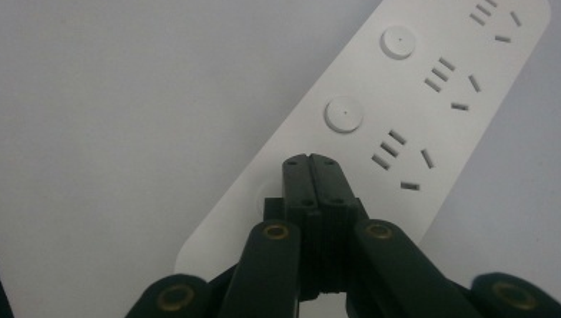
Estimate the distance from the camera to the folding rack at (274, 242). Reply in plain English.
I can't answer that: there isn't a folding rack in the photo.

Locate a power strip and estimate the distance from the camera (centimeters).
(407, 82), 13.2 cm

